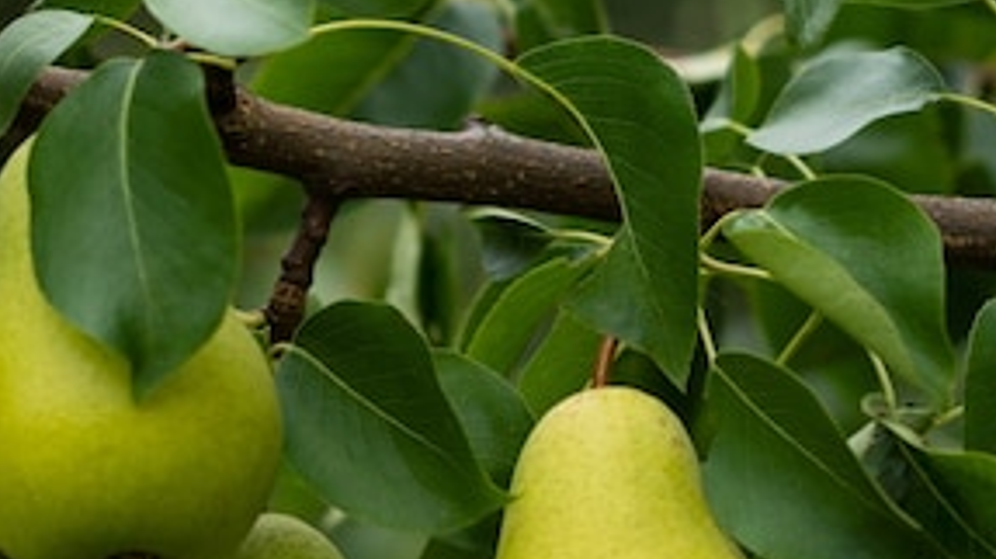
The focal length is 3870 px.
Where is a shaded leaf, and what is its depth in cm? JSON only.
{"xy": [137, 213], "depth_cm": 75.9}
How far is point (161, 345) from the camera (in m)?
0.75
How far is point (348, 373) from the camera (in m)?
0.83
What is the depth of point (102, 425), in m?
0.76
